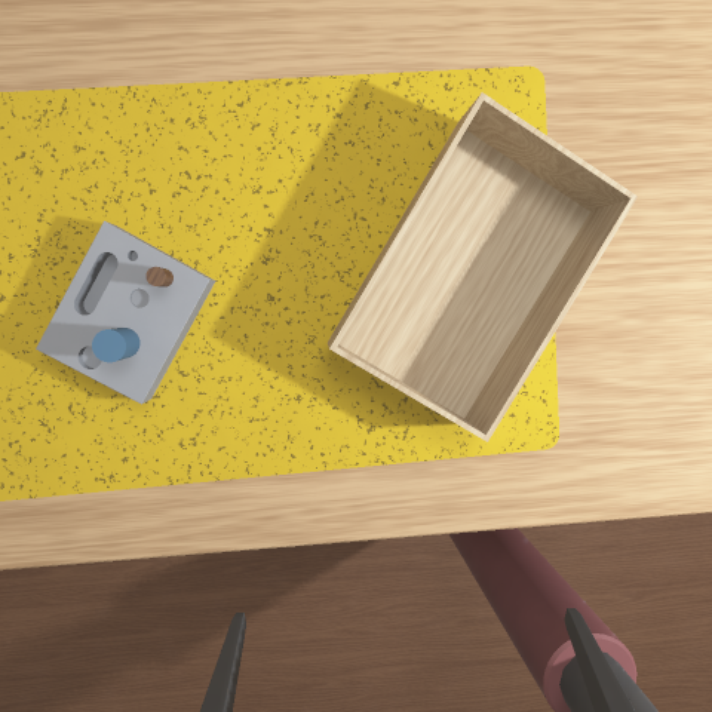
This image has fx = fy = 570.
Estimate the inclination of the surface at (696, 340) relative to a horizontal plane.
0°

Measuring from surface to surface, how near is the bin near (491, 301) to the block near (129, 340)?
10.9 centimeters

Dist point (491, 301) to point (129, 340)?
30.3 centimeters

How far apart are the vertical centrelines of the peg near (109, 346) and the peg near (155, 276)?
6.2 centimeters

